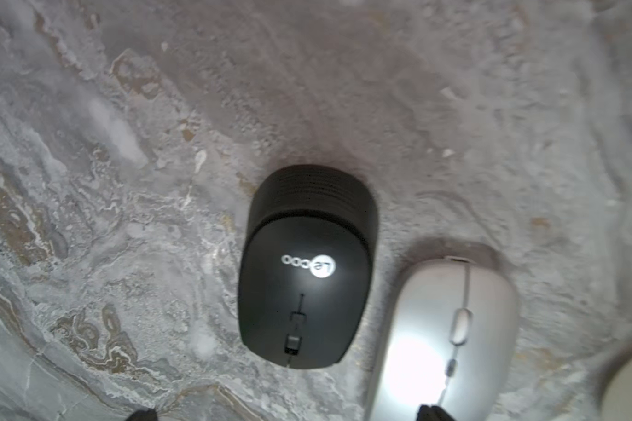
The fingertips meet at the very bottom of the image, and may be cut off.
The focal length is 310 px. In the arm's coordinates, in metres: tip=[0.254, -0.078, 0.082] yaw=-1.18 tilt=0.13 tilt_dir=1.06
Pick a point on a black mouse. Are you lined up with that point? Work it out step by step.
Black mouse: pixel (307, 267)
Spot straight below the gripper: (294, 328)
Gap right in the picture ≈ 0.004 m
Gap up in the picture ≈ 0.029 m
Picture right, in the arm's axes = (cos(yaw), sin(yaw)) = (cos(-1.18), sin(-1.18)) = (0.381, -0.925)
Picture up, in the arm's axes = (-sin(yaw), cos(yaw)) = (0.925, 0.381)
Move = gap right × picture right + gap up × picture up = 0.004 × (0.381, -0.925) + 0.029 × (0.925, 0.381) = (0.028, 0.007) m
Target = tip + move = (0.254, -0.078) + (0.028, 0.007) = (0.282, -0.071) m
Length of the move = √(0.028² + 0.007²) = 0.029 m
Lined up (within 0.02 m)? 0.029 ≥ 0.02, so no
